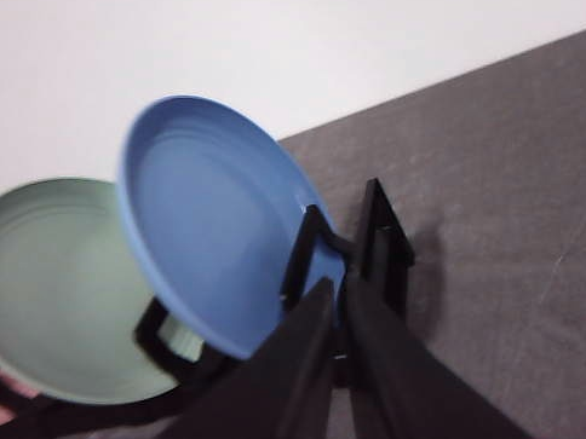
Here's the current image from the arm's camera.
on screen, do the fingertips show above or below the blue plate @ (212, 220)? below
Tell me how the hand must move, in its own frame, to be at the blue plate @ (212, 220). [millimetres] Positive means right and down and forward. [-87, 101, 233]
